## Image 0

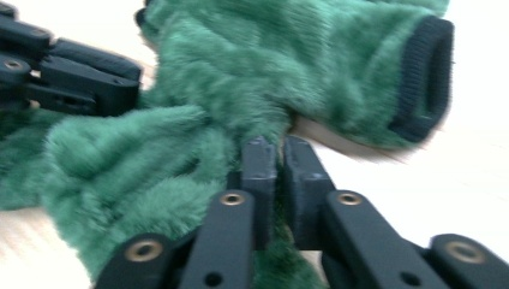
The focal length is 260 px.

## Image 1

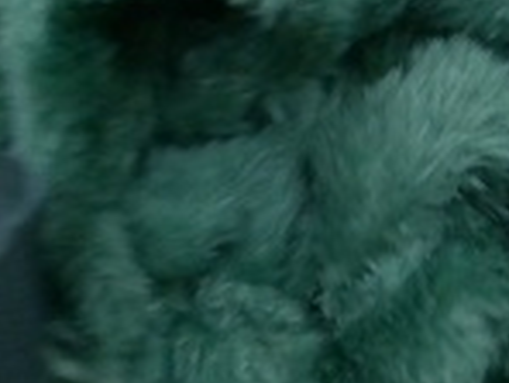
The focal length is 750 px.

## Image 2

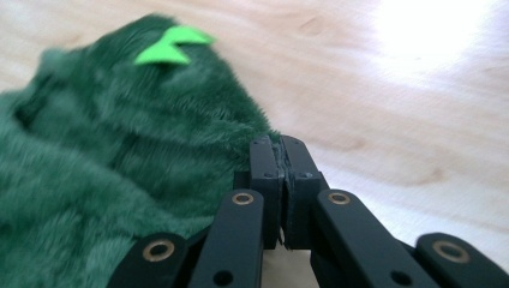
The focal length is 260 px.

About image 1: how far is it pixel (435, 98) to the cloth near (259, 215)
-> 25 mm
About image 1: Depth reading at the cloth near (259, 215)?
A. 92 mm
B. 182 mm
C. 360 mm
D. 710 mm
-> A
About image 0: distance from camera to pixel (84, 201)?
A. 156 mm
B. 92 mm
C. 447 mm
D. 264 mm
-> B
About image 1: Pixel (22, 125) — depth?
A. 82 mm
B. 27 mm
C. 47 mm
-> A
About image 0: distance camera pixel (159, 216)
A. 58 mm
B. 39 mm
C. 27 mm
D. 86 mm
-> D
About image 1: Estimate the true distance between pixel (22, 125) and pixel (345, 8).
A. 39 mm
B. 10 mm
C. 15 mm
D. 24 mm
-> A
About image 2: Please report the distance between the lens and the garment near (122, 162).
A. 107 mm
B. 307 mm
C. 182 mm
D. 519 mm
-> A
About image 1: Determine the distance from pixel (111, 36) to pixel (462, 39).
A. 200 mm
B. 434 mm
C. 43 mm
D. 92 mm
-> C
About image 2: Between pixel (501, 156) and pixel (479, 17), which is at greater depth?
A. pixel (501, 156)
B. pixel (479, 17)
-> B
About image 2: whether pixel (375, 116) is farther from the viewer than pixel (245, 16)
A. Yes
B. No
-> B
